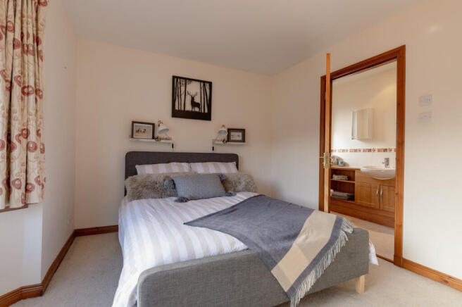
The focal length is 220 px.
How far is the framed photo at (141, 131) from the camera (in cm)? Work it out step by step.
Edge pixels: (130, 130), (155, 130)
Real size ≈ 32.3 cm
Size in pixels = 155 − 130 = 25 px
Distance from the camera = focal length × real size / size in pixels = 220 × 32.3 / 25 = 284.2 cm
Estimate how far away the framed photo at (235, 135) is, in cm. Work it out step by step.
Edge pixels: (226, 135), (245, 135)
Real size ≈ 30.4 cm
Size in pixels = 245 − 226 = 19 px
Distance from the camera = focal length × real size / size in pixels = 220 × 30.4 / 19 = 352.0 cm
